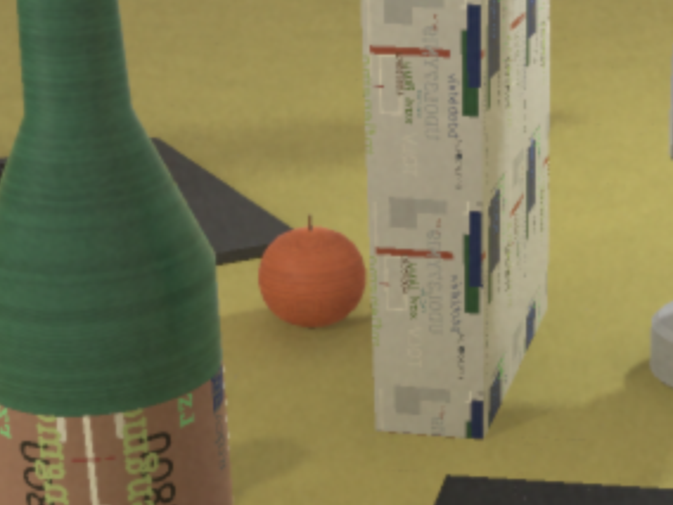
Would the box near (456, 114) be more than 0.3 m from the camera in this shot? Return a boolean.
True
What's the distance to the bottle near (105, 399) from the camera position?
0.475 m
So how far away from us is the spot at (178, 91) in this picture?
1.547 m
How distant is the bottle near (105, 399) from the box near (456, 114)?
0.298 m
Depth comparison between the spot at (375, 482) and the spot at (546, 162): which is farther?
The spot at (546, 162)
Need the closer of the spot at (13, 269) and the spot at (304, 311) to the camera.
The spot at (13, 269)
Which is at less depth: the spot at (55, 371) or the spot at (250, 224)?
The spot at (55, 371)
